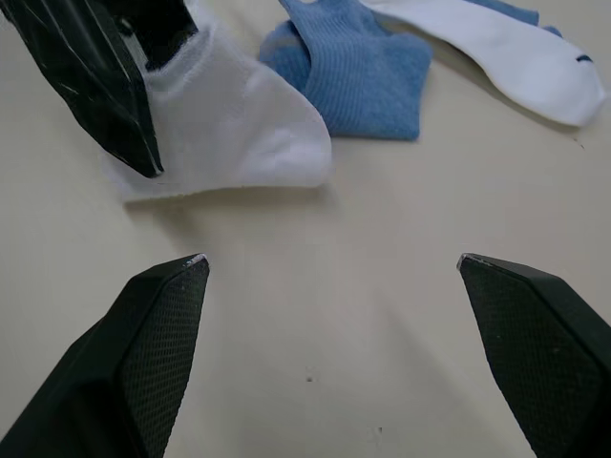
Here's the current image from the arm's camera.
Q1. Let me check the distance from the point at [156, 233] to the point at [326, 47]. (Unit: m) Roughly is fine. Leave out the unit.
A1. 0.14

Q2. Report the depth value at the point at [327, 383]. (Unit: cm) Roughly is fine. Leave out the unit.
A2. 15

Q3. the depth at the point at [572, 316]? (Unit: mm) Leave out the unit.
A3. 64

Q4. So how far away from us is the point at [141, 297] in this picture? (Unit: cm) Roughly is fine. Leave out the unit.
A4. 7

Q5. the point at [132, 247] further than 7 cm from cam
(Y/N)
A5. Y.

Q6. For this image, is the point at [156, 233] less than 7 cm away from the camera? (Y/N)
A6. N.

